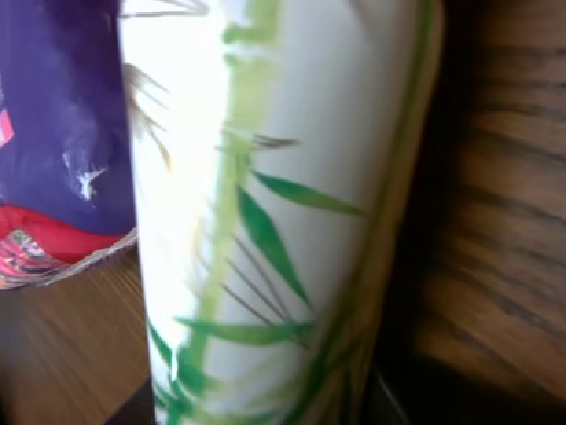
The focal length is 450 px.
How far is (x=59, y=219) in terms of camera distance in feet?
0.327

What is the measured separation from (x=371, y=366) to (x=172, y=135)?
5.3 centimetres

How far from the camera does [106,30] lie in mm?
87

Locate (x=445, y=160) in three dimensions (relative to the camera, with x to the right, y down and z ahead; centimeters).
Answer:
(3.0, -1.0, 8.3)

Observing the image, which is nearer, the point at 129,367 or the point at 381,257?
the point at 381,257

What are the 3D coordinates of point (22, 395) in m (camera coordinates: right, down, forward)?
(-0.214, 0.150, 0.364)

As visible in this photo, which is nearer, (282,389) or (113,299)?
(282,389)

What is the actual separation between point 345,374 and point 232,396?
1.8 cm

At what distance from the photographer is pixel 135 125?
6.6 centimetres

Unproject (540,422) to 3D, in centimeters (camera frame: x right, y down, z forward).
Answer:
(4.3, 3.5, 7.6)

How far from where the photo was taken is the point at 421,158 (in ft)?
0.284

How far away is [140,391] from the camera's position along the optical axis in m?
0.071

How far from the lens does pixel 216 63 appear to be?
5.6cm

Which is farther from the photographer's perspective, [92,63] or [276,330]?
[92,63]

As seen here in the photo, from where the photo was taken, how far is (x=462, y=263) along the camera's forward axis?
8.3 cm

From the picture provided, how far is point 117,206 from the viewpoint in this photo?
8.9 centimetres

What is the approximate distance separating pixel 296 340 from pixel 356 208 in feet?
0.067

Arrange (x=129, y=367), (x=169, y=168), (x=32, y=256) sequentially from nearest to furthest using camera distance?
(x=169, y=168) < (x=32, y=256) < (x=129, y=367)

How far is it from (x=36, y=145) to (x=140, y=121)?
40 mm

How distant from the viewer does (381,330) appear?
0.319ft

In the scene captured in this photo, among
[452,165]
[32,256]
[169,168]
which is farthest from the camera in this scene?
[32,256]

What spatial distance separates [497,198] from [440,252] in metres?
0.015

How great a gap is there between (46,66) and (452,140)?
80 millimetres
